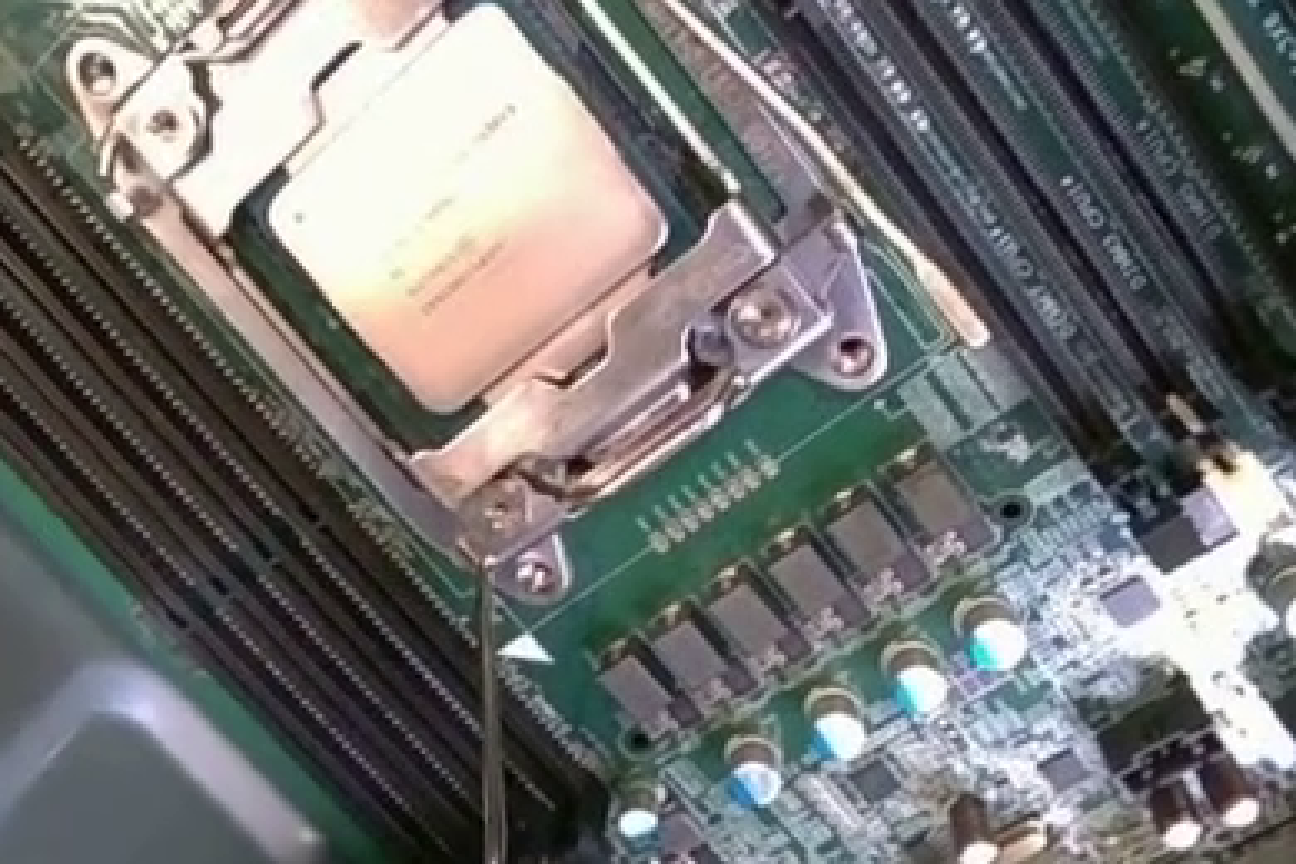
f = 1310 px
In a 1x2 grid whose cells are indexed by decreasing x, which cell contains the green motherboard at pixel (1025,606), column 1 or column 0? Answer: column 0
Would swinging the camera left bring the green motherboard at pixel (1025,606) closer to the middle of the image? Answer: no
